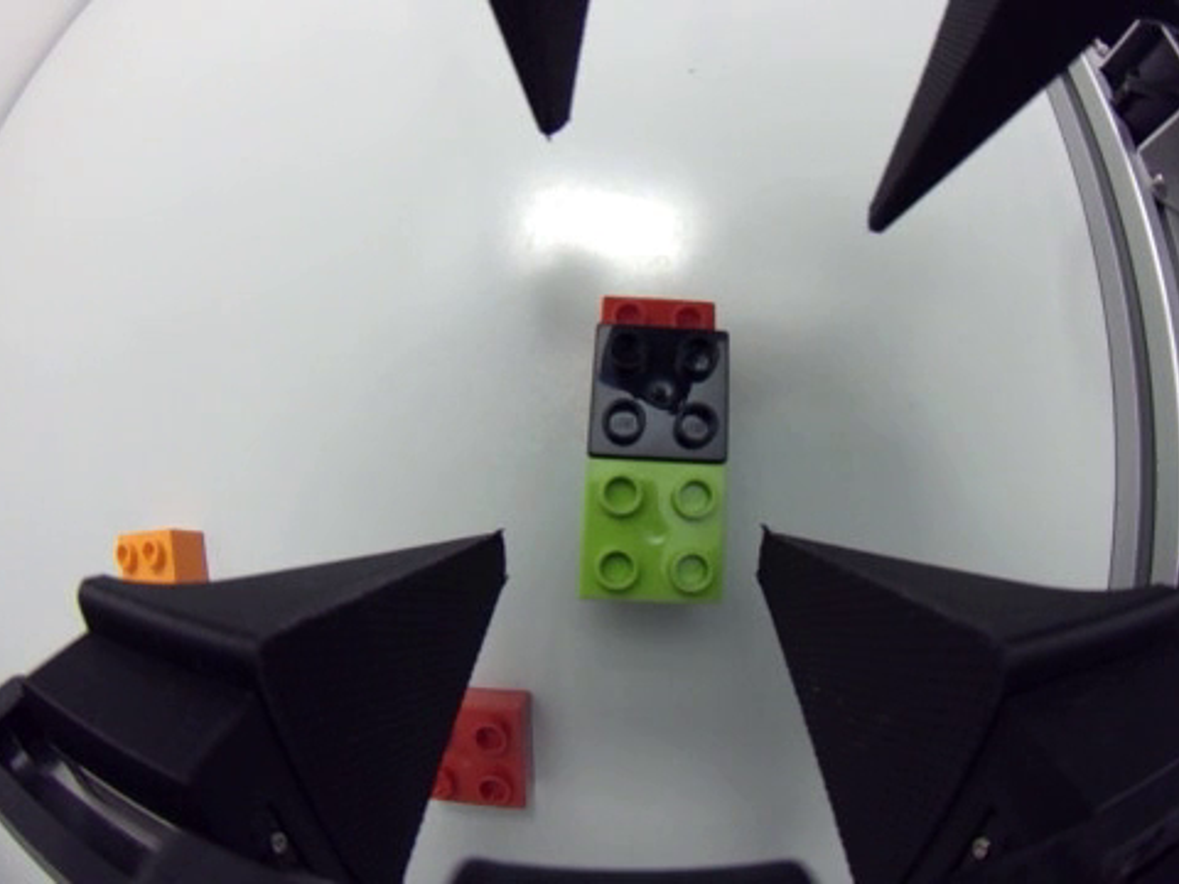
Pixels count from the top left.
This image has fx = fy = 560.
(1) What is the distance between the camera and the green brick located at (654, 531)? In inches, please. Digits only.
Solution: 4.7
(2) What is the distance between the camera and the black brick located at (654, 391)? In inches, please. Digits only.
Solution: 5.0
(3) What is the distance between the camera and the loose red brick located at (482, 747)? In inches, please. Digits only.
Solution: 4.8
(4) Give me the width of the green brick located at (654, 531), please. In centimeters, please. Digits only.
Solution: 3.1
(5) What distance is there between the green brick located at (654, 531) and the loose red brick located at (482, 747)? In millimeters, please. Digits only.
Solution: 76
